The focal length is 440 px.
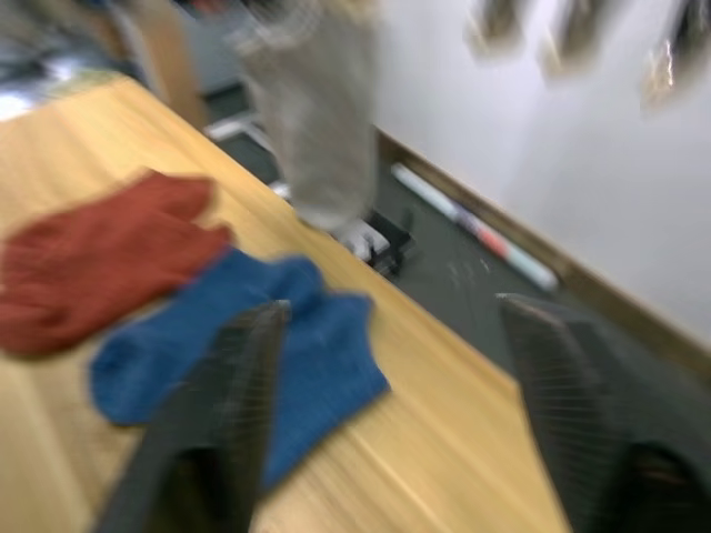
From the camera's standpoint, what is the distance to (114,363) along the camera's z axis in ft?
0.963

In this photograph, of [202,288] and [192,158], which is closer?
[202,288]

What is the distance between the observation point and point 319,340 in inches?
11.30

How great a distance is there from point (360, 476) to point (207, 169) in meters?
0.324

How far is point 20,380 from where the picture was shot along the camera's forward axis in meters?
0.293

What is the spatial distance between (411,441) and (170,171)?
0.346 metres

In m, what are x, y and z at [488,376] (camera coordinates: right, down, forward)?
(0.085, 0.072, 0.279)

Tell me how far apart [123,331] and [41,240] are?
0.144m

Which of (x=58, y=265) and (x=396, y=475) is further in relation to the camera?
(x=58, y=265)

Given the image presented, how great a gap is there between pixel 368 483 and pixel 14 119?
1.881 feet

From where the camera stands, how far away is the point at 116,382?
0.286 meters

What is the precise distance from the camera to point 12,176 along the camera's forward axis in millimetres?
442

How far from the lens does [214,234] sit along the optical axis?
0.366 metres

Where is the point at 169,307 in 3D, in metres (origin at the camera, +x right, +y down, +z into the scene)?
(-0.140, 0.032, 0.324)

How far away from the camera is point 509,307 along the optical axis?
0.325 feet

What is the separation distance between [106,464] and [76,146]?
0.365m

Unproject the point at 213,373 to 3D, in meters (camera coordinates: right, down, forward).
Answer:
(-0.024, 0.018, 0.072)

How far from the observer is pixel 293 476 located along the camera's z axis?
0.809 ft

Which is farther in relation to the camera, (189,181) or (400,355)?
(189,181)

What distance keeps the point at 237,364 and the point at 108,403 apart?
255 millimetres

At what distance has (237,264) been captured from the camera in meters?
0.330
